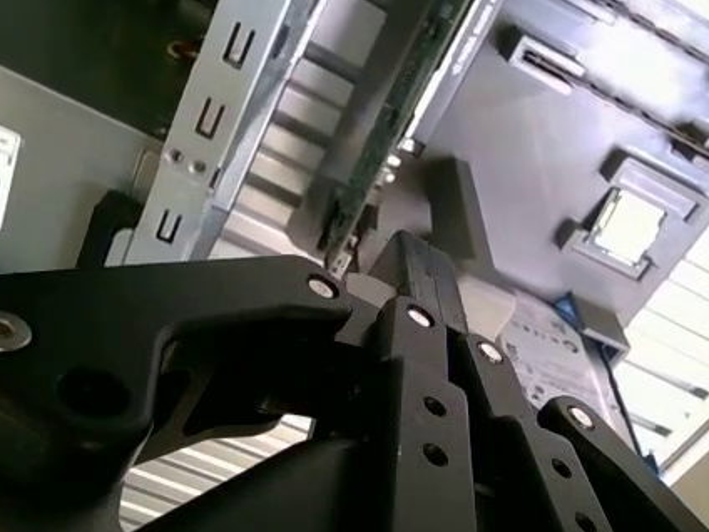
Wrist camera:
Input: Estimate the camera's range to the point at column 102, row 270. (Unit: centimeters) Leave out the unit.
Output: 9.0
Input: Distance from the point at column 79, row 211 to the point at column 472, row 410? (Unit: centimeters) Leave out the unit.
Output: 16.2
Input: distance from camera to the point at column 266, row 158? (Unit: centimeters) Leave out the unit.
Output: 37.3
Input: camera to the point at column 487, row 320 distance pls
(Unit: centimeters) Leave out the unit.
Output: 24.9
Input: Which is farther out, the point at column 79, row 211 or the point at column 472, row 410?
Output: point at column 79, row 211
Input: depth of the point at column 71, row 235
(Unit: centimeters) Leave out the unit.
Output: 22.4
